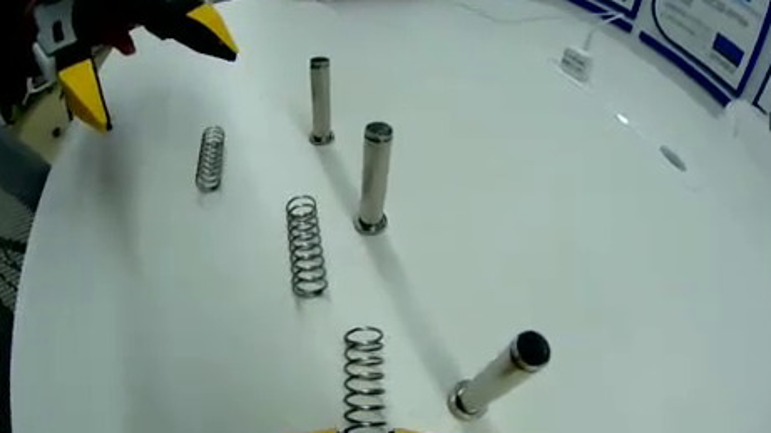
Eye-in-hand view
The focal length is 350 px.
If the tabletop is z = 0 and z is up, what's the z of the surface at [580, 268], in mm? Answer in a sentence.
It's 0 millimetres up.
